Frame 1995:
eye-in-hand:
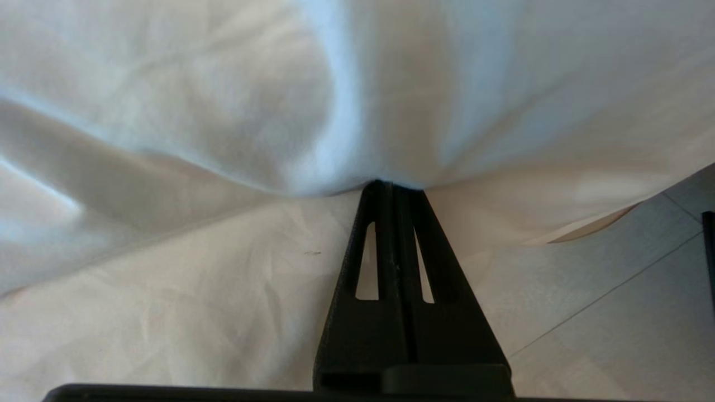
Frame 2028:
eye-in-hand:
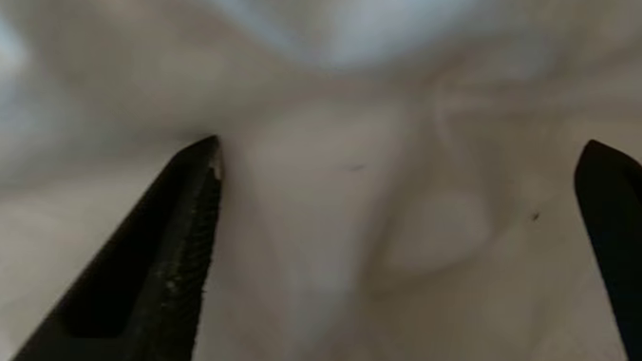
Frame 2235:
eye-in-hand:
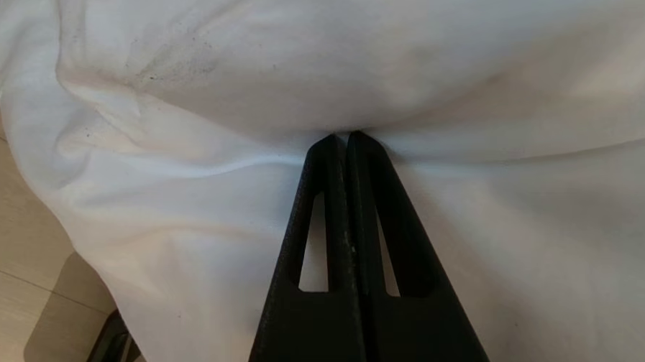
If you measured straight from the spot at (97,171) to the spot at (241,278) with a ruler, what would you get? 2.3 inches.
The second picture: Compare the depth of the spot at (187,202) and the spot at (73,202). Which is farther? The spot at (73,202).
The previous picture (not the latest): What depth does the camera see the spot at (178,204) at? 4.3 inches.
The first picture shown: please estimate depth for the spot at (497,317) 24.6 inches.
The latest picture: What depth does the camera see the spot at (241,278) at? 5.8 inches.
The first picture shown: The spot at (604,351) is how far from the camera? 21.1 inches.
